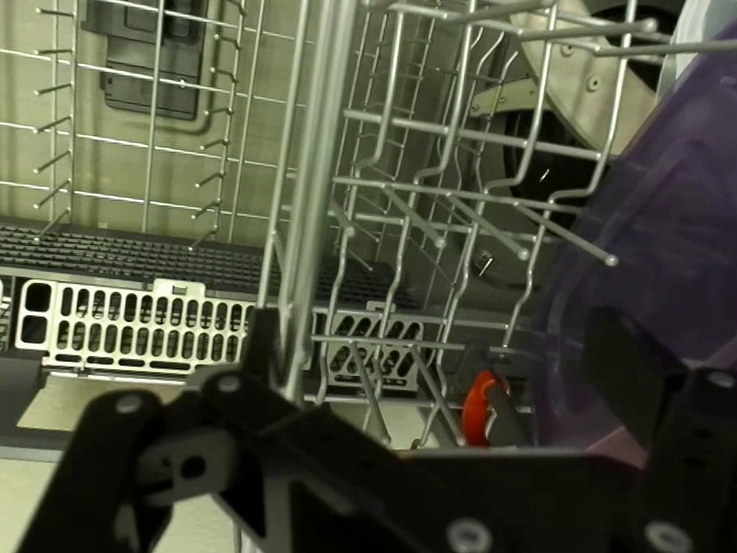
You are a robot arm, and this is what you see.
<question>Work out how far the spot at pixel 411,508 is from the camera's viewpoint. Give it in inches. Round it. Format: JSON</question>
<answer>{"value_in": 3}</answer>
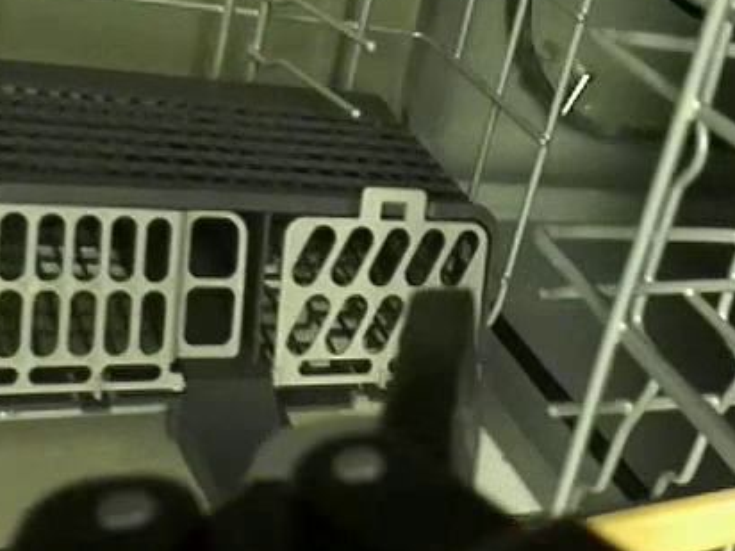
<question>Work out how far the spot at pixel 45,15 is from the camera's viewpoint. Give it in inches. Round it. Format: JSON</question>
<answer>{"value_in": 26}</answer>
